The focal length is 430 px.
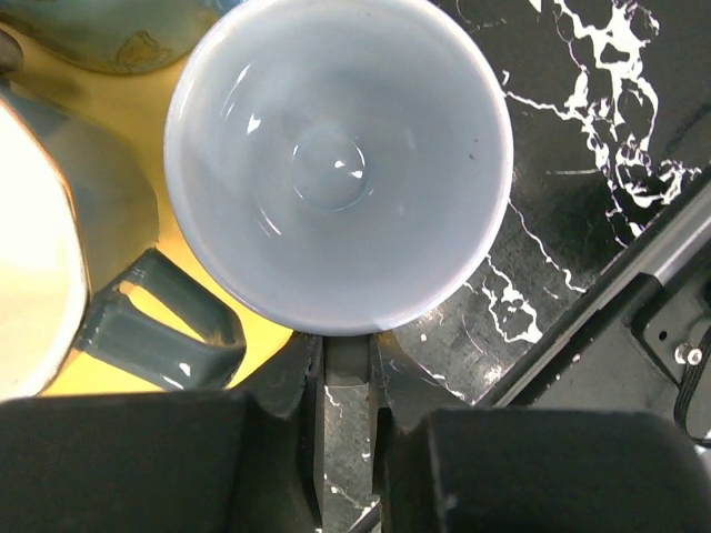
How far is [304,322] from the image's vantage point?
0.374 feet

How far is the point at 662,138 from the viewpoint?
0.779ft

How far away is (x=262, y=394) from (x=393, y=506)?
32 mm

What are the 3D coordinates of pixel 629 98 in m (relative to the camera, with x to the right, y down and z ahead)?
(0.145, -0.092, 0.228)

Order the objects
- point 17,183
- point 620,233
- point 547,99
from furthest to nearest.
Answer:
point 620,233
point 547,99
point 17,183

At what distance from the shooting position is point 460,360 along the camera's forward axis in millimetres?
238

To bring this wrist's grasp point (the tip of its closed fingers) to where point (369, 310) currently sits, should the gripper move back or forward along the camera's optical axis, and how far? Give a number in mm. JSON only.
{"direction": "back", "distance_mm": 31}

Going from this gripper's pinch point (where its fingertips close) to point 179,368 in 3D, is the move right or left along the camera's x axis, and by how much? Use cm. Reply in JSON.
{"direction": "left", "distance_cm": 4.2}

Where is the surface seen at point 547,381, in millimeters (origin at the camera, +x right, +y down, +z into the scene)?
(112, 65, 254)

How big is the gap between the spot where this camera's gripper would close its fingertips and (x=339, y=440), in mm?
111

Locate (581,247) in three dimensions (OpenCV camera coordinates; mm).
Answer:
(125, -13, 240)

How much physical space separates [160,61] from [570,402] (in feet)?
0.905

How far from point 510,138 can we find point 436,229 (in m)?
0.031

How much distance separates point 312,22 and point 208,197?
0.051 meters

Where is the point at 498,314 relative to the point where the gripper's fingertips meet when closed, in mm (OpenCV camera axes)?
(79, 5, 88)

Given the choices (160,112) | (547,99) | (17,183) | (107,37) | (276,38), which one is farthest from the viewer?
(547,99)

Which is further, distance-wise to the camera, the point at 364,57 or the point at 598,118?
the point at 598,118

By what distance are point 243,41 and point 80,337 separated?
0.077 metres

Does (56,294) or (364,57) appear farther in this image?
(364,57)

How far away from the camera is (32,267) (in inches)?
3.38

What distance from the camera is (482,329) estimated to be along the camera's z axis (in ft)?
0.779

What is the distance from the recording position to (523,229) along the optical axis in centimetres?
23.0

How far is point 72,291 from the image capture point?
0.085 meters

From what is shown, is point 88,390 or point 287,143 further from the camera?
point 88,390

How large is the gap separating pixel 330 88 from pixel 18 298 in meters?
0.093

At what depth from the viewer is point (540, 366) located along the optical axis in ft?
0.829

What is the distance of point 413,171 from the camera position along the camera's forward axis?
0.430ft
